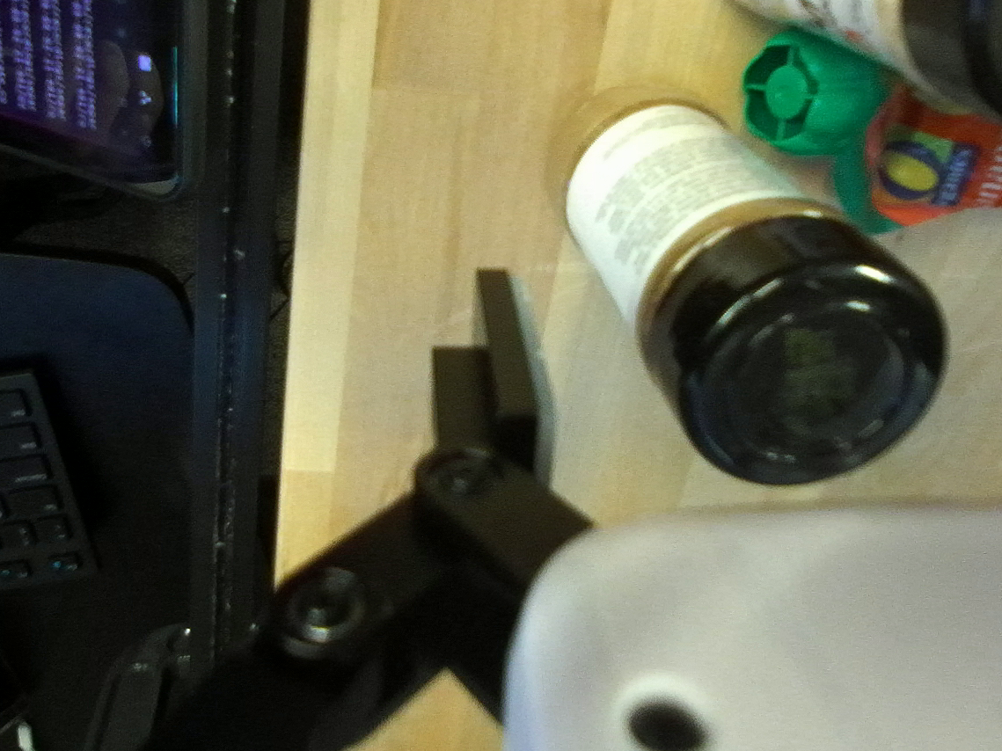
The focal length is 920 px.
What would you say the width of the black-lidded jar at (787, 323) is?
1. 2 cm 2. 4 cm 3. 1 cm
-> 2. 4 cm
Which is nearer to the camera, would you say: the red pouch at (951, 162) or the black-lidded jar at (787, 323)?
1. the black-lidded jar 2. the red pouch
-> 1. the black-lidded jar
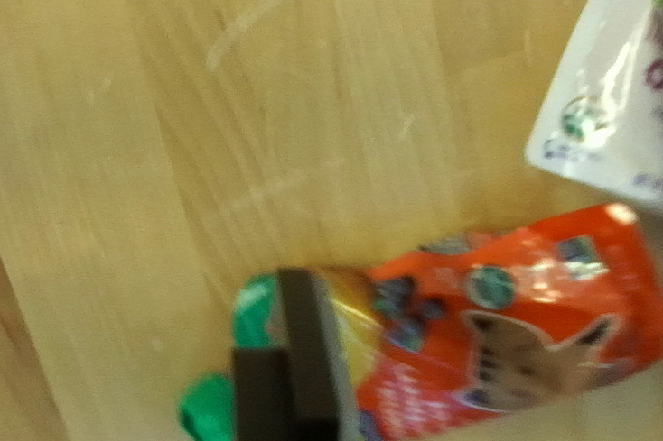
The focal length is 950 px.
What would you say the width of the red pouch at (524, 314) is?
1. 2 cm 2. 11 cm 3. 3 cm 4. 6 cm
-> 4. 6 cm
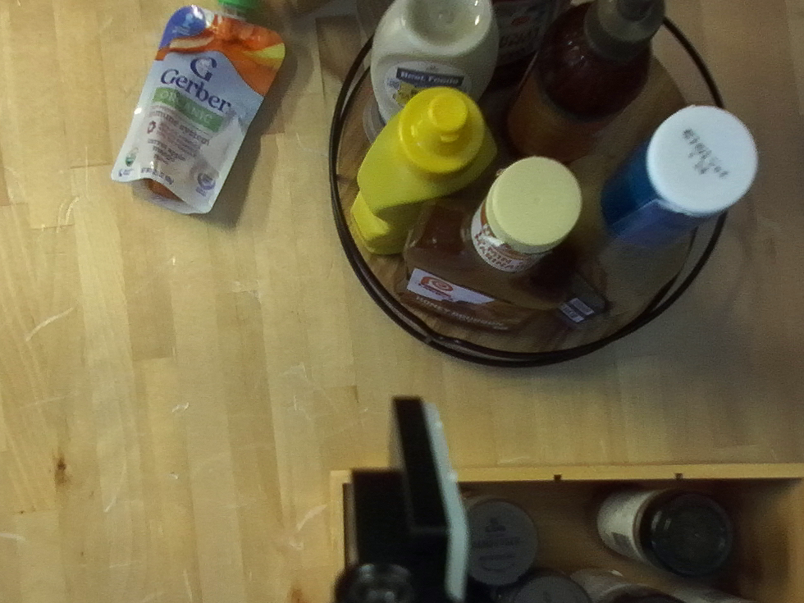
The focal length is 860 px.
What would you say the width of the white lid at (703, 143) is?
1. 4 cm 2. 10 cm 3. 6 cm 4. 3 cm
-> 1. 4 cm
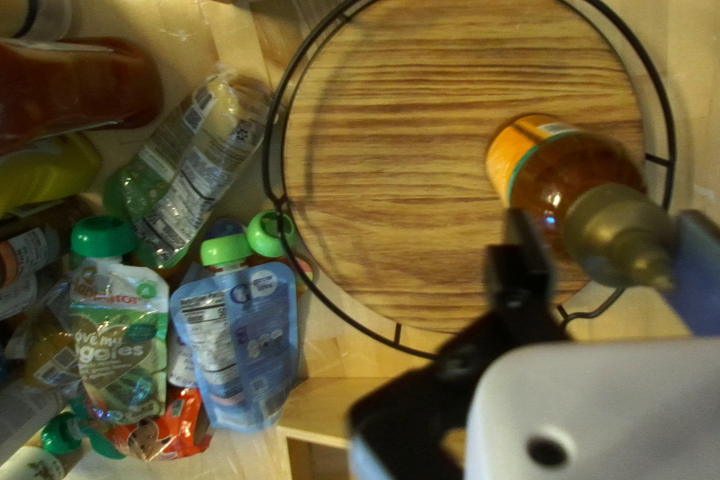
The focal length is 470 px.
What would you say the width of the blue pouch at (232, 309) is?
1. 15 cm 2. 7 cm
-> 2. 7 cm
